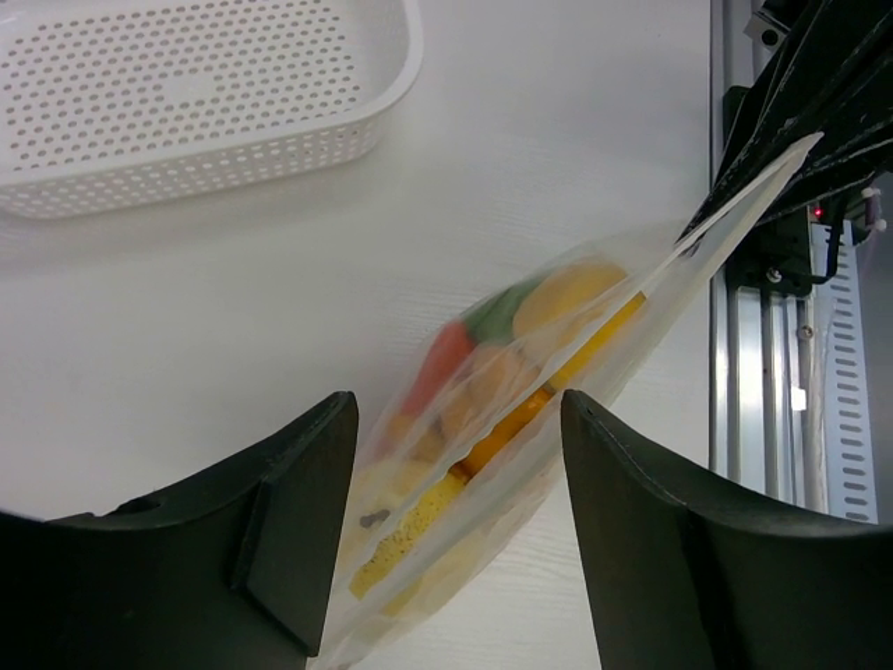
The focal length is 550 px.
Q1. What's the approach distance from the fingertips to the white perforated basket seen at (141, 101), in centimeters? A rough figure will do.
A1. 33cm

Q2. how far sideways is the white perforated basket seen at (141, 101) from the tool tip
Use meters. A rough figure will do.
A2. 0.25m left

